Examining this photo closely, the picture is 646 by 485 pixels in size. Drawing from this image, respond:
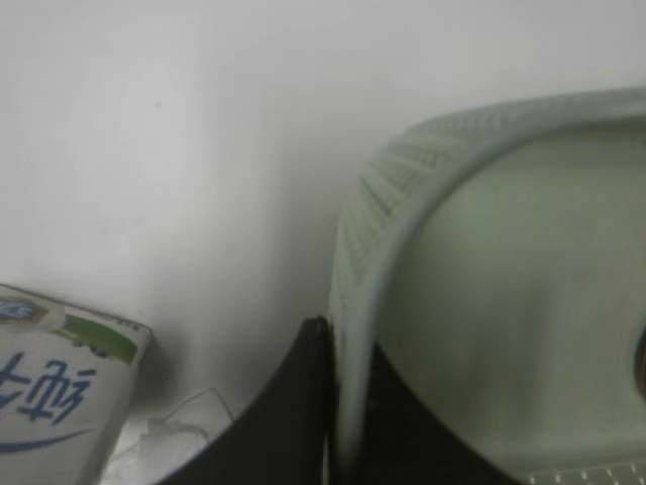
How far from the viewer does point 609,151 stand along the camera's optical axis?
16.4cm

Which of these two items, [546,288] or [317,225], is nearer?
[546,288]

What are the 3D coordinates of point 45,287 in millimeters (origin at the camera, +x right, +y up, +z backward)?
(-105, -22, -188)

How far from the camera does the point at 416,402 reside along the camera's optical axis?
82 mm

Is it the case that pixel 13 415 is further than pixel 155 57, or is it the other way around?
pixel 155 57

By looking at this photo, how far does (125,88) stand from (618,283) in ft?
0.62

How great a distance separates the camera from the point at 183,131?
187mm

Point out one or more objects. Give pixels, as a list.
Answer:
- basket wall [379,222]

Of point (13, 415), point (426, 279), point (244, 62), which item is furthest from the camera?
point (244, 62)

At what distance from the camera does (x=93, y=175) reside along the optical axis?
18.4cm

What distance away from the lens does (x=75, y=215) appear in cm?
18.5

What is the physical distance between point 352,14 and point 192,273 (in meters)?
0.12

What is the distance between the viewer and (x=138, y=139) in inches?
7.28

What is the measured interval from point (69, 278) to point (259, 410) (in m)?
0.14

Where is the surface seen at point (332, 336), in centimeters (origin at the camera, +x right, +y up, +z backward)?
(0.1, -2.4, -10.9)

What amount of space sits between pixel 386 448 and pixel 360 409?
12mm

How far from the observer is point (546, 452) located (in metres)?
0.19

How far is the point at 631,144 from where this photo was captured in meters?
0.16
